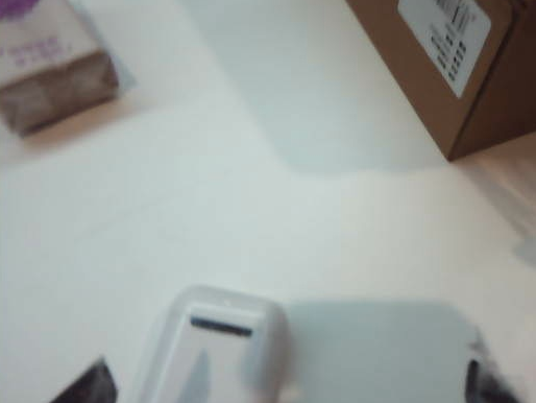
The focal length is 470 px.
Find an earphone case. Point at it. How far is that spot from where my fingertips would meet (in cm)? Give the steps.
Where the fingertips would meet: at (286, 380), depth ≈ 9.5 cm
Earphone case: at (210, 366), depth ≈ 15.7 cm
Ahead = object depth − fingertip depth = 15.7 − 9.5 = 6.2 cm
Right of the fingertips ≈ -3.1 cm
Down from the fingertips ≈ 2.1 cm
Distance = √(ahead² + right² + down²) = √(6.2² + (-3.1)² + 2.1²) = 7.2 cm
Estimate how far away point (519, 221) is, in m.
0.214
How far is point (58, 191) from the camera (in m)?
0.209
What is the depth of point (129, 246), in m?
0.198
